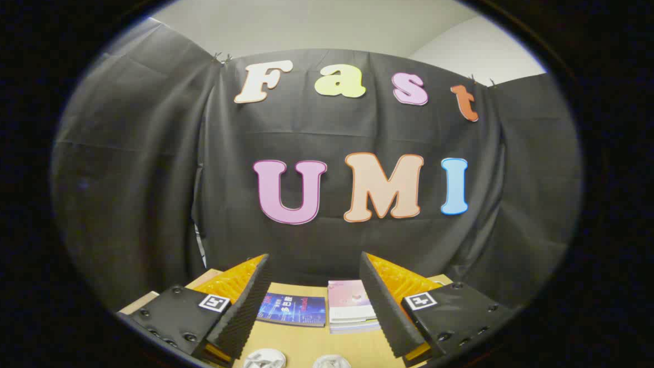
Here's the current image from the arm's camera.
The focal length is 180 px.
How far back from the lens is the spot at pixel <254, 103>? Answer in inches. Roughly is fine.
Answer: approximately 28 in
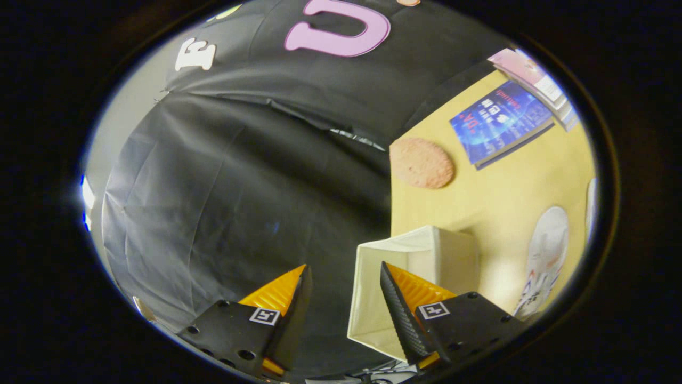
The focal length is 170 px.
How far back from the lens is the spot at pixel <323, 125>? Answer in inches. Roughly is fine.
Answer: approximately 26 in
